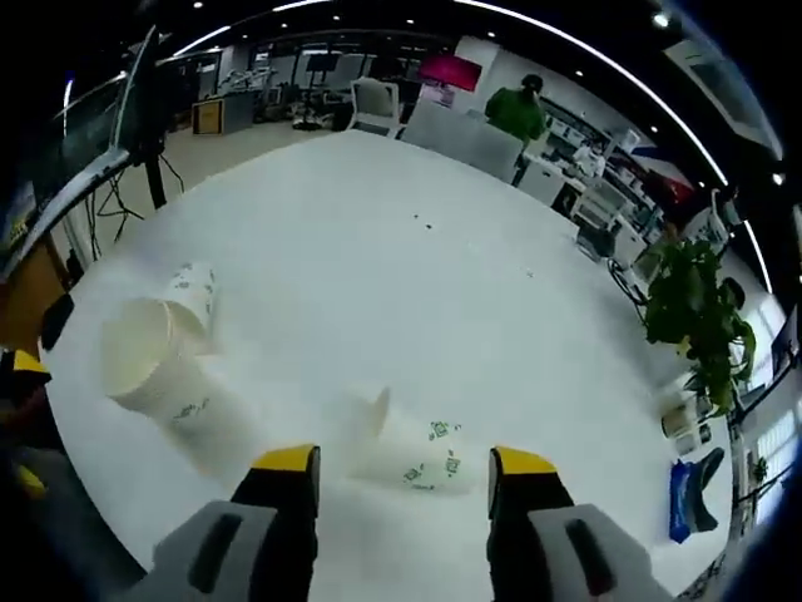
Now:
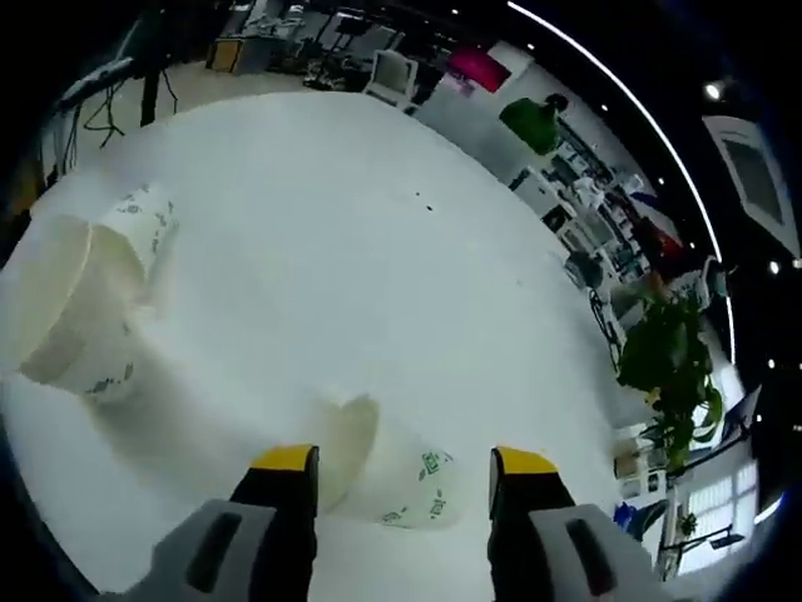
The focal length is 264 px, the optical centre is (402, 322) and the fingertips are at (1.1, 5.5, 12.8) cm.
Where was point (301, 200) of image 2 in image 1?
[318, 245]
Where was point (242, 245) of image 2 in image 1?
[277, 291]
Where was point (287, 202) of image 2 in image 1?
[307, 249]
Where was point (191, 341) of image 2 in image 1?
[249, 373]
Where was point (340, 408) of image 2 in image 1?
[371, 405]
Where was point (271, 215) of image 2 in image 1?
[295, 262]
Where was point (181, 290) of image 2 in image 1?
[235, 335]
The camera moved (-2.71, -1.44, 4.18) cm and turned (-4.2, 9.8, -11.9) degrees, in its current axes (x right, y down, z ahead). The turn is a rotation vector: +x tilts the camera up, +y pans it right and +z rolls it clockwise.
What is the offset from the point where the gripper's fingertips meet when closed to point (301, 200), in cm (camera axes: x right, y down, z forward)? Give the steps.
Match in image 1: (318, 245)
Lens distortion: too large to triangulate
Depth by eye ≈ 25.8 cm
Right of the camera ≈ -11.3 cm
Down from the camera ≈ -13.8 cm
Offset = (right, down, depth) - fingertips = (-11.3, -13.8, 25.8) - (1.1, 5.5, 12.8) = (-12.4, -19.3, 13.0) cm
Is that point where the fingertips would close? no
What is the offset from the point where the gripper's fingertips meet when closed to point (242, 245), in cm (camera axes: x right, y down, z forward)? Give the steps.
Match in image 1: (277, 291)
Lens distortion: too large to triangulate
Depth by eye ≈ 19.5 cm
Right of the camera ≈ -14.1 cm
Down from the camera ≈ -6.9 cm
Offset = (right, down, depth) - fingertips = (-14.1, -6.9, 19.5) - (1.1, 5.5, 12.8) = (-15.2, -12.4, 6.7) cm
Is that point where the fingertips would close? no
